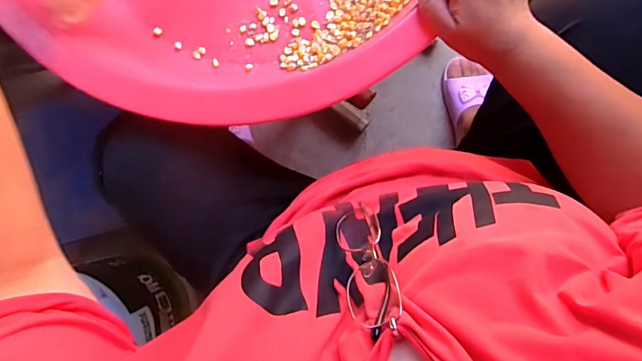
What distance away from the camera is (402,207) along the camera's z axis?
0.352m

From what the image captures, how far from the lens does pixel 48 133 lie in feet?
2.686

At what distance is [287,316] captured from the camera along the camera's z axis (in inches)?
11.50

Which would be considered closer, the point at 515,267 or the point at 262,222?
the point at 515,267

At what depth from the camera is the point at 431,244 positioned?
0.957ft

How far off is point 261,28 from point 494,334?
461mm

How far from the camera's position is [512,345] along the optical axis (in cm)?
22.3

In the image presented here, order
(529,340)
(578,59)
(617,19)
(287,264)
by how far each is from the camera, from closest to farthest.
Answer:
1. (529,340)
2. (287,264)
3. (578,59)
4. (617,19)

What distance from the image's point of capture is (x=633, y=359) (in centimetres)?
19.5

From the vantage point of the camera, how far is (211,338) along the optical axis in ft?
0.897

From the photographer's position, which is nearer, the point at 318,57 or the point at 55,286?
the point at 55,286

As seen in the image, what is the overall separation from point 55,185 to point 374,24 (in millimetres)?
710

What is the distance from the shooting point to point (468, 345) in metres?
0.235

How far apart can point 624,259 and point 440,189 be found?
0.426 feet

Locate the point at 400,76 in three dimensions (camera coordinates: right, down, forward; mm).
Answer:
(164, -213, 869)

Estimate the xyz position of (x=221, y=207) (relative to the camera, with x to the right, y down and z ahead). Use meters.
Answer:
(-0.107, 0.029, 0.453)

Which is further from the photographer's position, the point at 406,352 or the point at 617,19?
the point at 617,19

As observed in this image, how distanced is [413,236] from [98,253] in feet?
2.767

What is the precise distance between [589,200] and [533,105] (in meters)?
0.099

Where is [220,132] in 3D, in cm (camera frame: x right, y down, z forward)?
(-11.1, -5.3, 46.7)

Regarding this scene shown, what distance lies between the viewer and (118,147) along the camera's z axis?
0.458 meters

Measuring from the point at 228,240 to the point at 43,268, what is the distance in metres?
0.187

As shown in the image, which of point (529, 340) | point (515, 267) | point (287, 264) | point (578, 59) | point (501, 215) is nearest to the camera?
point (529, 340)
